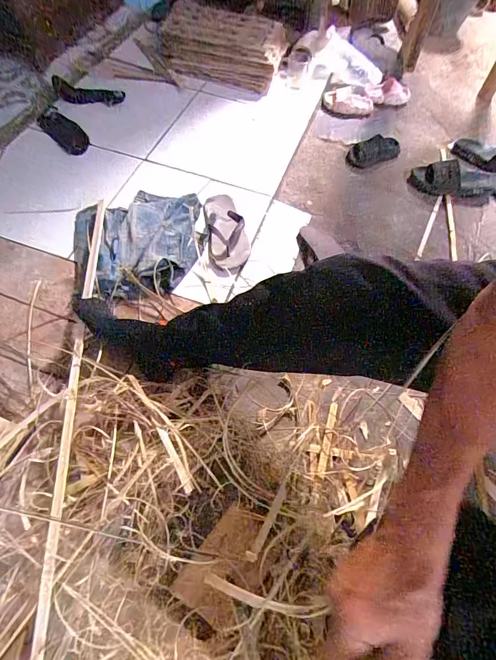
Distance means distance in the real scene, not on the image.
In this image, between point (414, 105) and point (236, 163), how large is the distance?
2.282 ft

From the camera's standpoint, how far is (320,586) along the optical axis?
592mm

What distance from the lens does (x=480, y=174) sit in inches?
44.69

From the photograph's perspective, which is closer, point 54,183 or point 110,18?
point 54,183

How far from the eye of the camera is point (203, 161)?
1.470m

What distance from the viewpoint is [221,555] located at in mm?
598

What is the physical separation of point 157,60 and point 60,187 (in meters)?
0.607

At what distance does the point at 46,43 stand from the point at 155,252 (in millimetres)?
756

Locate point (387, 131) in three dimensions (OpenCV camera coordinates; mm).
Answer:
(459, -654, 1203)

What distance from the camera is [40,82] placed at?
3.733ft

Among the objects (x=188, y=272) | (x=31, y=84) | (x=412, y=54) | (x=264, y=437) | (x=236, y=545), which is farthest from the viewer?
(x=412, y=54)

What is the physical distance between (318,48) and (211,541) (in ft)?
4.934

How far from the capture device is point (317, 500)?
0.688 metres

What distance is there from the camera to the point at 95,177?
1064 mm

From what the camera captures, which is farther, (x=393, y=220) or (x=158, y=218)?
(x=393, y=220)

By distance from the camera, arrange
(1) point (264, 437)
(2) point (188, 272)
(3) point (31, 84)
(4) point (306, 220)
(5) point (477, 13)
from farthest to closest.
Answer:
(5) point (477, 13) → (3) point (31, 84) → (4) point (306, 220) → (2) point (188, 272) → (1) point (264, 437)

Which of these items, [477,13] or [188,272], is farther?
[477,13]

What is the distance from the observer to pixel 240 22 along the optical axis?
1106 millimetres

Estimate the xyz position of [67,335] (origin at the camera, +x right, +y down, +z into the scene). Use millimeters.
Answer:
(-391, 12, 792)

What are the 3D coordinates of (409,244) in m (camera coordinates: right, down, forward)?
(0.471, -0.250, 1.067)

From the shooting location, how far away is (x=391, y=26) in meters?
1.413

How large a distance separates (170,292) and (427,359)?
0.575m

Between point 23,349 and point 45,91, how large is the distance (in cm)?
90.6
